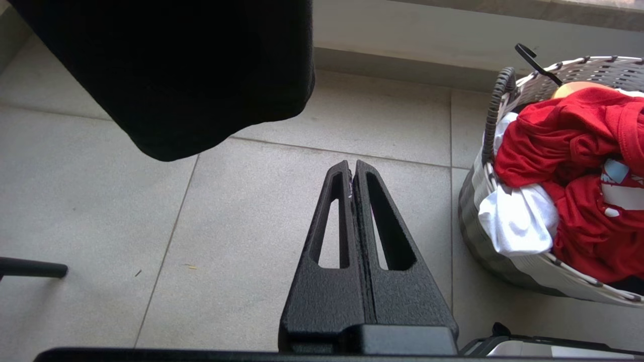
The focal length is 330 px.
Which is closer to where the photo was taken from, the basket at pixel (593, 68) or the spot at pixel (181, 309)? basket at pixel (593, 68)
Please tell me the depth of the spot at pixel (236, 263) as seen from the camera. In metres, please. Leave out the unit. 0.690
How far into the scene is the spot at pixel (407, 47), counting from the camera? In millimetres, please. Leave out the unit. 781
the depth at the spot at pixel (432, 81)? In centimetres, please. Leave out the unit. 86.7
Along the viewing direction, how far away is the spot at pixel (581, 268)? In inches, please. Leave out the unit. 14.4
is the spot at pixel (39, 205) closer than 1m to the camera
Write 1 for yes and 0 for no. 1
